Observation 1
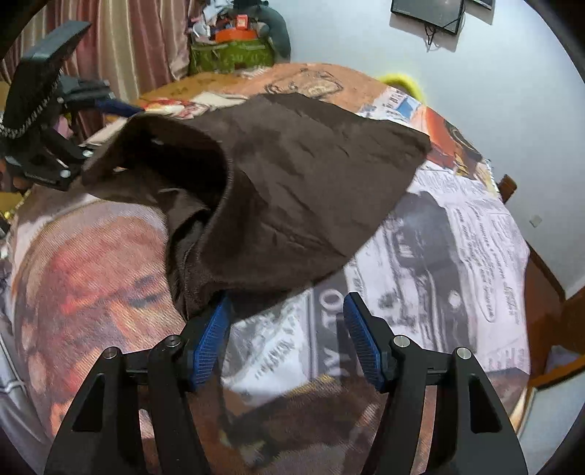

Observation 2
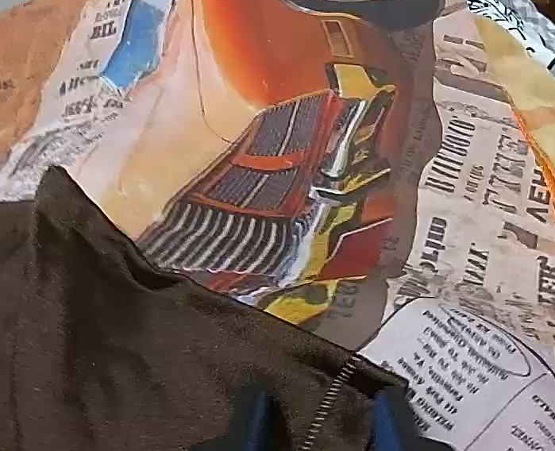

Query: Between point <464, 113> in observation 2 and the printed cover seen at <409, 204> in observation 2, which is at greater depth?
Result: point <464, 113> in observation 2
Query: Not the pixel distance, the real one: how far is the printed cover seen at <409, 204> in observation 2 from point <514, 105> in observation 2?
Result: 117 millimeters
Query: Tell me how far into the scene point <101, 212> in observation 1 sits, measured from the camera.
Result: 119 millimeters
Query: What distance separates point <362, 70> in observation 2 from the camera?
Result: 312 millimeters
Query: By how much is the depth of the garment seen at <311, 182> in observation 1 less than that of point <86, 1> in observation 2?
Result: 300 millimeters
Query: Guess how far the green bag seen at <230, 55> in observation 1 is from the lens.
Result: 1097 millimeters
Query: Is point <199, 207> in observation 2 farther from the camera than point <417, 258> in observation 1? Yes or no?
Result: yes
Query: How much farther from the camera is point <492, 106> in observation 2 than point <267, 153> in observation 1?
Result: 74 millimeters
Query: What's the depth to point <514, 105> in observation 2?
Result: 276 millimeters
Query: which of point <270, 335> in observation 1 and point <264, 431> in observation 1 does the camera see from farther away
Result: point <270, 335> in observation 1
